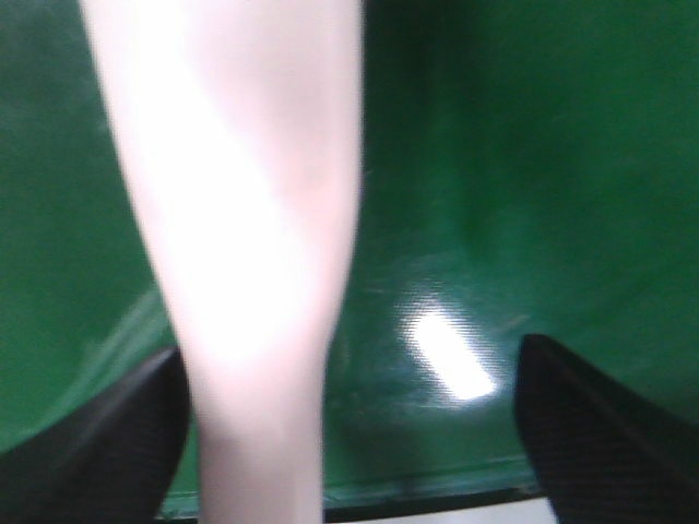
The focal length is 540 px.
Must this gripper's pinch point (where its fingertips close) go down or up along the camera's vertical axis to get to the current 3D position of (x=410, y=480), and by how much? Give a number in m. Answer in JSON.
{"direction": "down", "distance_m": 0.048}

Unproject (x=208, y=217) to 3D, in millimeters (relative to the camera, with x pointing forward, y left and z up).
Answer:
(90, 23, 4)

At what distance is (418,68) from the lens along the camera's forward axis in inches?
5.11

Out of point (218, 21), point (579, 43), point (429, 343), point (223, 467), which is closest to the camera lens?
point (218, 21)

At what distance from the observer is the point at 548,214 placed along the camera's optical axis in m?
0.14

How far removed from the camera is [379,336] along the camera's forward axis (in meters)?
0.16

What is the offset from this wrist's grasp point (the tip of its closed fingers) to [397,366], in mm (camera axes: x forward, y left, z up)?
(45, -14, -8)

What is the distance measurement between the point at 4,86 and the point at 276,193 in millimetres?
90

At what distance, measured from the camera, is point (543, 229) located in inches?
5.79

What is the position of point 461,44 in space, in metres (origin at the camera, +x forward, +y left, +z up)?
(0.127, -0.026, 0.047)

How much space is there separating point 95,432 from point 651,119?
0.453ft

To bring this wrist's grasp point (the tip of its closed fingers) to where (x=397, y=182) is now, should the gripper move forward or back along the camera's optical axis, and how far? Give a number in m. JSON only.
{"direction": "forward", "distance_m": 0.022}

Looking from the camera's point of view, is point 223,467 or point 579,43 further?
point 579,43

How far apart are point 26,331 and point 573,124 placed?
16.5 centimetres

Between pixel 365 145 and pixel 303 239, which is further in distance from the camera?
pixel 365 145

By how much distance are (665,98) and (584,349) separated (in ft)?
0.24

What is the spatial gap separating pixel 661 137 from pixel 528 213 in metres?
0.04

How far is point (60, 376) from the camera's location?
17.0cm

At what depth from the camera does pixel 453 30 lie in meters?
0.13

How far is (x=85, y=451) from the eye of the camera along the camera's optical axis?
0.08 m

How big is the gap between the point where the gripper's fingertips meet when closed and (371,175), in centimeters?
5.3

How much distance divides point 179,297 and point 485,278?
8.9 cm

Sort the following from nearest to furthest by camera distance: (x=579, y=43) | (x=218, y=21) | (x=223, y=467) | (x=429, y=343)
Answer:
(x=218, y=21)
(x=223, y=467)
(x=579, y=43)
(x=429, y=343)

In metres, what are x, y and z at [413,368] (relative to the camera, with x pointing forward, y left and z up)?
(0.166, -0.020, -0.038)

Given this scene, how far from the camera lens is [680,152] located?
13.8 cm

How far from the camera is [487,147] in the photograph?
5.41 inches

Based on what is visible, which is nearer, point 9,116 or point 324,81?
point 324,81
